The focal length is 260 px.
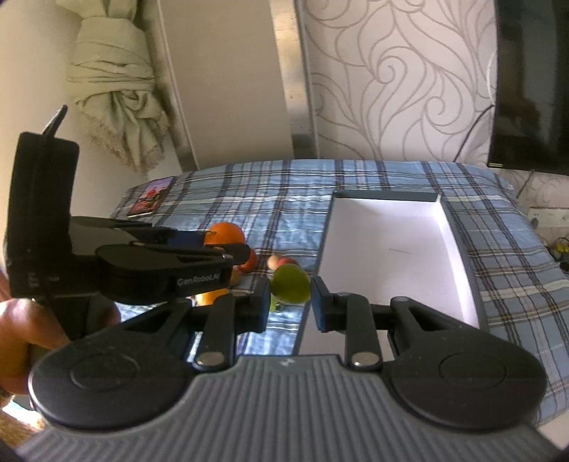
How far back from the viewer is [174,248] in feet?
0.485

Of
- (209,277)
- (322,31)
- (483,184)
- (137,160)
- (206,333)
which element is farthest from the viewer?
(137,160)

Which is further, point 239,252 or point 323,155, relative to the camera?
point 323,155

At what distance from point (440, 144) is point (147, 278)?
70.6 centimetres

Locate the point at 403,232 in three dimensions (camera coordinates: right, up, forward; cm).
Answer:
(16.2, -2.0, 35.1)

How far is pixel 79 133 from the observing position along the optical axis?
48.3 centimetres

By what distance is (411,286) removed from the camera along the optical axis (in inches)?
10.82

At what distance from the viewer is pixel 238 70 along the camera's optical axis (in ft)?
1.776

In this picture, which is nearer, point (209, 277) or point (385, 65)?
point (209, 277)

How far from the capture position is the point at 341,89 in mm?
572

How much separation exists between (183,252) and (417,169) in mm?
488

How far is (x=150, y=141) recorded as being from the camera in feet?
1.961

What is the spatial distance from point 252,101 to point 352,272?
467 millimetres

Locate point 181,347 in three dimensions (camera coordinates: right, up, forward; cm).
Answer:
(-3.2, -3.8, 6.7)

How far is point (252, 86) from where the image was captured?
561 millimetres

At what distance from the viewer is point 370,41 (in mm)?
487

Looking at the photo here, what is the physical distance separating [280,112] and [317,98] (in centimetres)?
10.2

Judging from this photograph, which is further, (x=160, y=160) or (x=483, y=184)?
(x=160, y=160)

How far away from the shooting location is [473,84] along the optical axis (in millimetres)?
476

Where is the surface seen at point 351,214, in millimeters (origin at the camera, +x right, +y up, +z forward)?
(96, 6, 395)

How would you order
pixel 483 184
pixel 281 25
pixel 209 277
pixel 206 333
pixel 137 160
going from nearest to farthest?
pixel 206 333 → pixel 209 277 → pixel 483 184 → pixel 281 25 → pixel 137 160

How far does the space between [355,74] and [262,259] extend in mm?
478

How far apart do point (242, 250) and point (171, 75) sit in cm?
58.8
